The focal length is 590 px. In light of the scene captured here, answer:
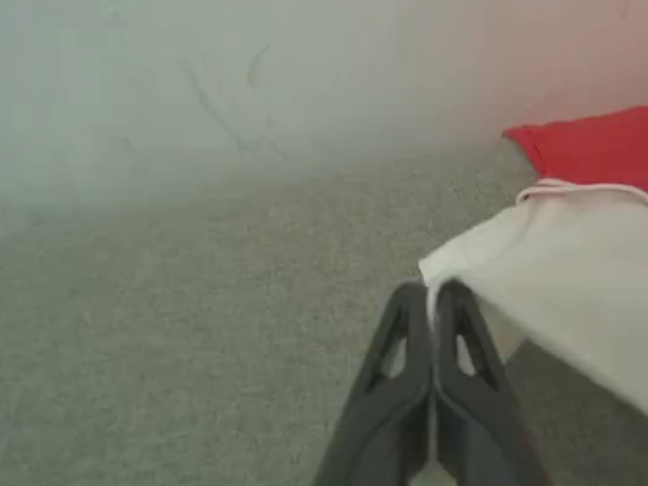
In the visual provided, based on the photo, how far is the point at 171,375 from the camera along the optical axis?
0.789ft

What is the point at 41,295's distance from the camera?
0.978ft

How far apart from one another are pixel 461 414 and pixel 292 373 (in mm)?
158

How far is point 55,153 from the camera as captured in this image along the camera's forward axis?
0.414m

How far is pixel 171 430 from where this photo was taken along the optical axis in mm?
222

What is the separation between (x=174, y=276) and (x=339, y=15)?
166mm

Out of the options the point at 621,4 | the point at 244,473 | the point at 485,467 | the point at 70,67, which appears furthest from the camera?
the point at 70,67

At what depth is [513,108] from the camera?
374 mm

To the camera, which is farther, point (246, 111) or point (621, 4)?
point (246, 111)

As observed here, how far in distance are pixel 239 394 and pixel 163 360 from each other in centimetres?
3.9

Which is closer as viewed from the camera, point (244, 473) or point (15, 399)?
point (244, 473)

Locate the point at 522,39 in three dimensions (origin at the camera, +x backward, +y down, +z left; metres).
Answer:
(-0.335, -0.122, -0.116)

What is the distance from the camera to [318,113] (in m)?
0.384

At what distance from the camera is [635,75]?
0.348 meters

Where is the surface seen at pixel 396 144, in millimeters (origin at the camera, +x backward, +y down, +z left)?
(-400, -66, -48)

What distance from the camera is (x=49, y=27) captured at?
0.346 m

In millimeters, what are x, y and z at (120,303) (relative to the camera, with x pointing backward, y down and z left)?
(-279, 25, 85)

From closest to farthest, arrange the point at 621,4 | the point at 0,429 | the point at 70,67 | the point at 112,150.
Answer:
1. the point at 0,429
2. the point at 621,4
3. the point at 70,67
4. the point at 112,150

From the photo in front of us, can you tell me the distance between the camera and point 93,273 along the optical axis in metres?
0.301

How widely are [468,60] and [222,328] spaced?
21.4 centimetres

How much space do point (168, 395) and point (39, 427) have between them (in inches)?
1.85

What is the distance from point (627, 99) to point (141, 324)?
1.038ft

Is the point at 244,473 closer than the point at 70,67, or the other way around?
the point at 244,473
